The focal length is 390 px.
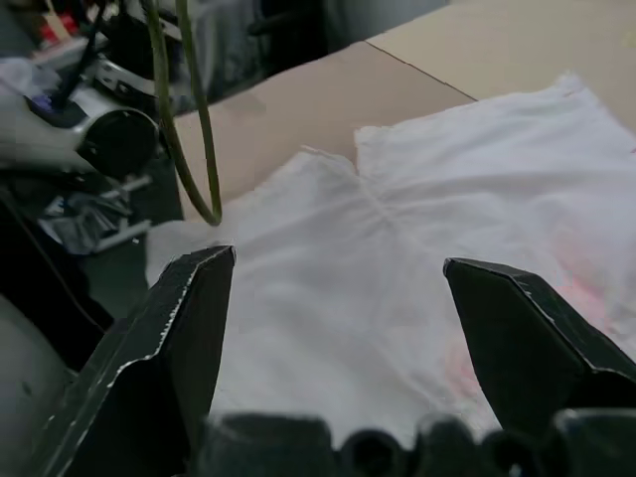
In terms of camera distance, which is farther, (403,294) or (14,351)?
(403,294)

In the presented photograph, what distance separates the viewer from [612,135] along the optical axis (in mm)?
351

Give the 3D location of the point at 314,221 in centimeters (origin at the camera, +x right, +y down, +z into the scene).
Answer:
(0.1, -1.3, 37.7)

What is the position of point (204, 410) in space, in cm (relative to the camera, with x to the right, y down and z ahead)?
(-2.0, 3.2, 7.0)

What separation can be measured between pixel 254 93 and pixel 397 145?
33.9 cm

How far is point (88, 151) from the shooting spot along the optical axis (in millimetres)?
313

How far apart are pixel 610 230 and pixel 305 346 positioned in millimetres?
233

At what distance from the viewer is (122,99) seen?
12.44 inches

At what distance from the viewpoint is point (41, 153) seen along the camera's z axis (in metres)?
0.321

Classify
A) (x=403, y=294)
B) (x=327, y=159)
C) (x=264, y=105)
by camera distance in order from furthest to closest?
(x=264, y=105) > (x=327, y=159) > (x=403, y=294)

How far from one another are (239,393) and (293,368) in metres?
0.042

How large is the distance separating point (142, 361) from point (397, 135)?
0.433 m

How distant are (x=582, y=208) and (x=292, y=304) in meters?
0.236

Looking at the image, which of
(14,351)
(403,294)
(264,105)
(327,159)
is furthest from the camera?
(264,105)

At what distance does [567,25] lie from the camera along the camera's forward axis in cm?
53.9

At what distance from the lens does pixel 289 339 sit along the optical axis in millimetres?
302

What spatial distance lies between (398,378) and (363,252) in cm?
11.0

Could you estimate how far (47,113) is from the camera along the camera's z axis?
315 millimetres

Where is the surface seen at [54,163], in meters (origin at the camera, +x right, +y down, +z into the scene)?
(-0.220, -0.060, 0.328)

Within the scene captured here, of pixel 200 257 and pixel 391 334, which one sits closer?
pixel 200 257

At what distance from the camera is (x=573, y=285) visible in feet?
0.834

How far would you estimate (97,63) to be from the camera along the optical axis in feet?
1.007

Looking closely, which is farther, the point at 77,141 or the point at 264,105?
the point at 264,105
